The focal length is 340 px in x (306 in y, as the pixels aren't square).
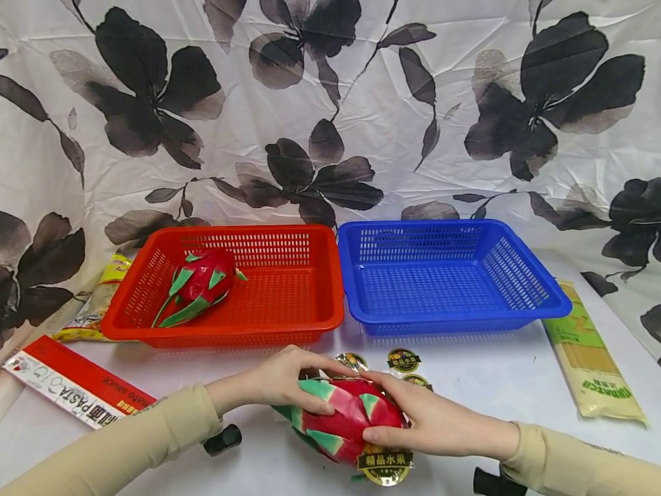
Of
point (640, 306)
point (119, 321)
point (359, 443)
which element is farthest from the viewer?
point (640, 306)

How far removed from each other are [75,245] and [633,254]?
0.962 meters

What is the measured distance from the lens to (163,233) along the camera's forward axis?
24.77 inches

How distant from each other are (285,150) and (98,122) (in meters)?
0.309

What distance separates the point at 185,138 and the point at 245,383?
47.8cm

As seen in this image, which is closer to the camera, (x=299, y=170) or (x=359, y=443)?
(x=359, y=443)

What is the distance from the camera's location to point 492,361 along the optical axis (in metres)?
0.555

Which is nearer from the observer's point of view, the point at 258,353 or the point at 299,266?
the point at 258,353

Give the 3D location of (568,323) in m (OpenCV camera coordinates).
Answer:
(0.418, 0.147, 0.593)

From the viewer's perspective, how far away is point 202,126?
583 mm

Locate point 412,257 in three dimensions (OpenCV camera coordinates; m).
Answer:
(0.182, 0.023, 0.742)

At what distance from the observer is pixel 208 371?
53.6 cm

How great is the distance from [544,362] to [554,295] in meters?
0.125

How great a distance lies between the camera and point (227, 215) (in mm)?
732

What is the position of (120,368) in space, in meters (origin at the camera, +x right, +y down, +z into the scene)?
(-0.336, 0.214, 0.535)

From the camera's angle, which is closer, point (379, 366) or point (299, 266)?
point (379, 366)

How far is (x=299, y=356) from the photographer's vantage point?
38.8cm

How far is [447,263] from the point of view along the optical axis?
2.405 feet

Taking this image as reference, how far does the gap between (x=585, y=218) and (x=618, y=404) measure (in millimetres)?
329

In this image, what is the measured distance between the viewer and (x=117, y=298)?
0.508 metres

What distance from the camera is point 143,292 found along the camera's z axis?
1.848 ft

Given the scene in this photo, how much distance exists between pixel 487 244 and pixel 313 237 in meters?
0.367

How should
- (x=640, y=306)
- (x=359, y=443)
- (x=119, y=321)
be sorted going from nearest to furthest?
(x=359, y=443), (x=119, y=321), (x=640, y=306)
